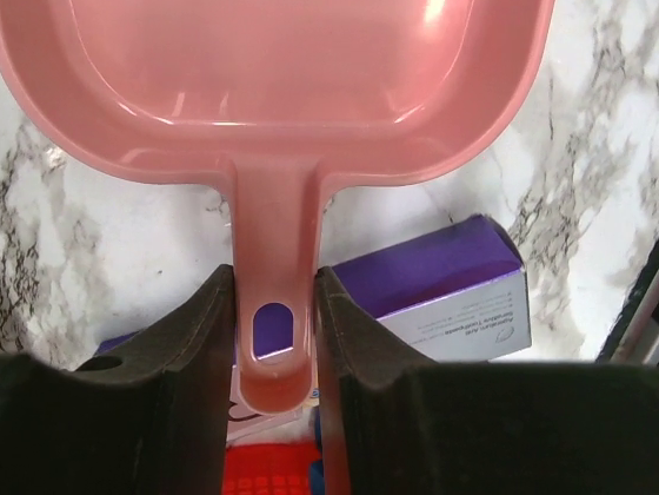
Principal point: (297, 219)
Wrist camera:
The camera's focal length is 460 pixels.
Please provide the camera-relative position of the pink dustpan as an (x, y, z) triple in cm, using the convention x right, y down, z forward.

(-0.6, -4.8, 14.7)

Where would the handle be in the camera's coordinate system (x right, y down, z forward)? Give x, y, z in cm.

(-0.6, -0.3, 13.4)

